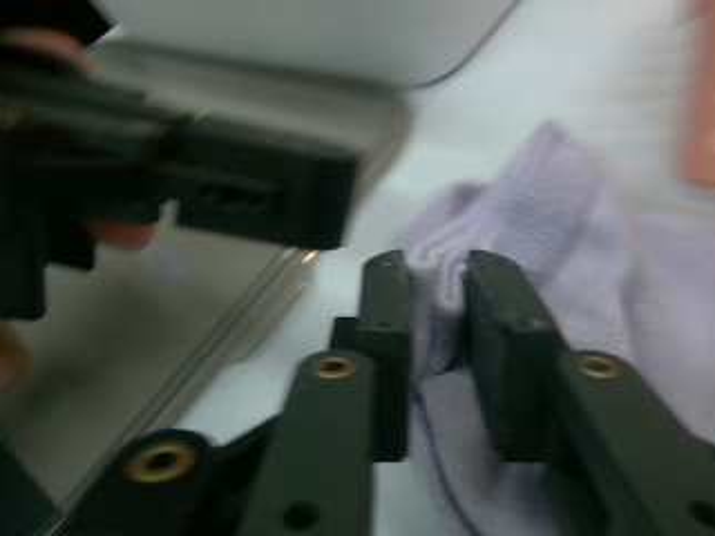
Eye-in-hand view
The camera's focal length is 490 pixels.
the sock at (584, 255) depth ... 0.098 m
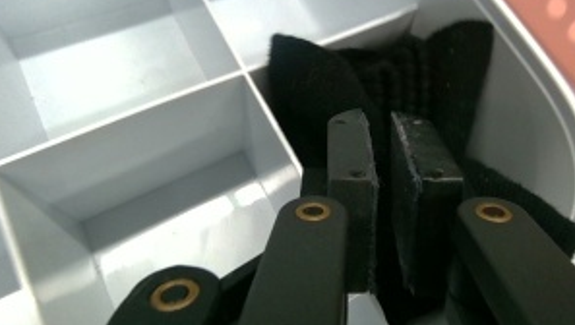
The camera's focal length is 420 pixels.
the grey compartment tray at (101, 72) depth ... 0.171 m
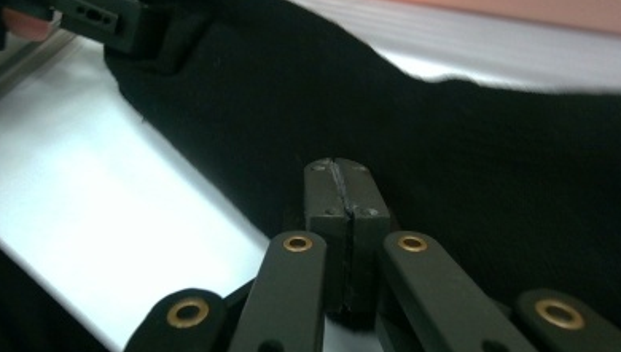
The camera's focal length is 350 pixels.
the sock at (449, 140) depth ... 0.098 m
